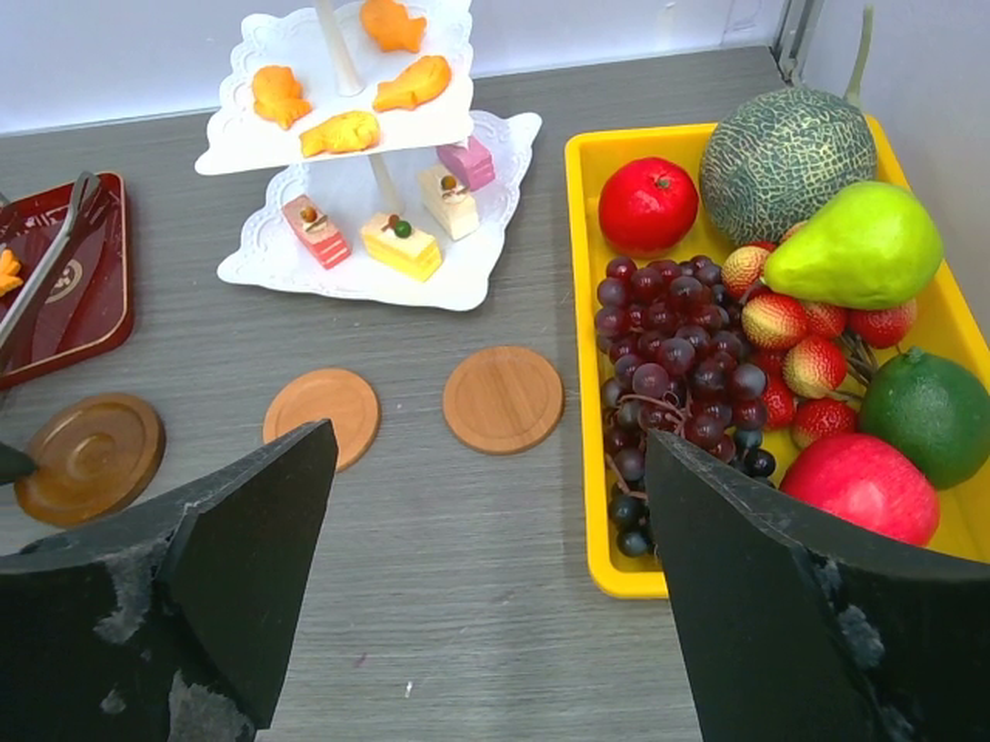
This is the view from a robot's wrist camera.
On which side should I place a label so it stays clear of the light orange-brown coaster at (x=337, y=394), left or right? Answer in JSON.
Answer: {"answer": "right"}
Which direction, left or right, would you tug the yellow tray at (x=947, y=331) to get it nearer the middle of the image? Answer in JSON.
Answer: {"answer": "left"}
